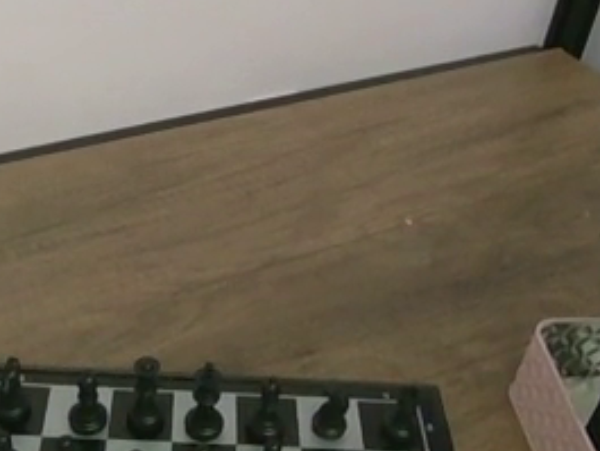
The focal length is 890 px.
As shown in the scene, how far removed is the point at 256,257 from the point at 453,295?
12.6cm

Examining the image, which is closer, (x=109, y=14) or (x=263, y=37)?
(x=109, y=14)

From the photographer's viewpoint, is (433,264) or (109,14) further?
(109,14)

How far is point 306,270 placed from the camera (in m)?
0.57

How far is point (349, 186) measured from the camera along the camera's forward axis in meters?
0.65

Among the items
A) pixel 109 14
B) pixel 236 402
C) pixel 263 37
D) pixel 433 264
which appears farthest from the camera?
pixel 263 37

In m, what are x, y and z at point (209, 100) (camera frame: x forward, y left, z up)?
(0.737, 0.077, 0.104)

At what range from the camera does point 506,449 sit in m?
0.47

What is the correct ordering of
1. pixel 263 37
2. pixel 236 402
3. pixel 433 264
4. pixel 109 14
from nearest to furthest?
pixel 236 402 < pixel 433 264 < pixel 109 14 < pixel 263 37

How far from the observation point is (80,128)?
683 mm

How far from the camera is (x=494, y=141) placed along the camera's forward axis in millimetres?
721

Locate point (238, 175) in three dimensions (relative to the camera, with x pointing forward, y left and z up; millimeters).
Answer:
(642, 45, 36)

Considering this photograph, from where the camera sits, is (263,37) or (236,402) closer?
(236,402)

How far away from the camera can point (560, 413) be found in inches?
17.57

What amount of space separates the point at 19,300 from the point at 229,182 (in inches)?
7.16

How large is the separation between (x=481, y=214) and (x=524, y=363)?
17.1 centimetres

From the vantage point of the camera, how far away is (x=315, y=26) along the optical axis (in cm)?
75.1

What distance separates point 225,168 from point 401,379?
220 millimetres

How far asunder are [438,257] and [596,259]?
0.362 feet

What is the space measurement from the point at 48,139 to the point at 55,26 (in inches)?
3.73

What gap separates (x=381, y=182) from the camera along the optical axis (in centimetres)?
65.6

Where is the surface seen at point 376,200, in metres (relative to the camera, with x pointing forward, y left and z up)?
(0.637, -0.053, 0.018)

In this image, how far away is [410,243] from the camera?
0.60m
